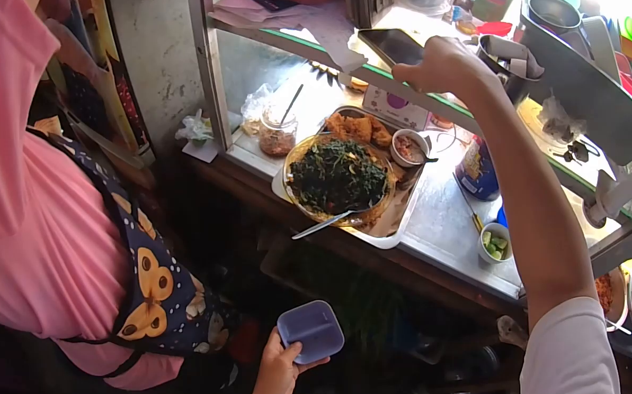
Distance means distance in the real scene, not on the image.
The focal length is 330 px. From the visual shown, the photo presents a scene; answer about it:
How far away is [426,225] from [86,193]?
2.067 ft

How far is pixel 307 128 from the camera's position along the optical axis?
0.754 m

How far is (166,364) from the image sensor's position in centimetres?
49.5

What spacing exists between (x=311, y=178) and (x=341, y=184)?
0.198 ft

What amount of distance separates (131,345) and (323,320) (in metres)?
0.308

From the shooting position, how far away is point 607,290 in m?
0.528

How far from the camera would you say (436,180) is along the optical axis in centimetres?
74.1

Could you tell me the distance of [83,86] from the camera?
23.16 inches

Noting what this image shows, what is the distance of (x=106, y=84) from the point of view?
1.781 ft

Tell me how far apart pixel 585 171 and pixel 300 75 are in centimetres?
76.3

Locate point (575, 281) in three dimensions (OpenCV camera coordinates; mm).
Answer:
(222, 75, 208)

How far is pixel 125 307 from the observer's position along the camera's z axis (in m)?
0.378

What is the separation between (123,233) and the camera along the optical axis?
1.228ft

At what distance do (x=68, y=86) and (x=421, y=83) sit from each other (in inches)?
33.91

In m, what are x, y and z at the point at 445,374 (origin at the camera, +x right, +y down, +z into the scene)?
(0.496, 0.703, 1.067)

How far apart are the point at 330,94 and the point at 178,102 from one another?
0.412 metres

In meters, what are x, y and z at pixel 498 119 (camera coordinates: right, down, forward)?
(0.157, -0.068, 0.245)

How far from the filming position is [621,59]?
352 mm
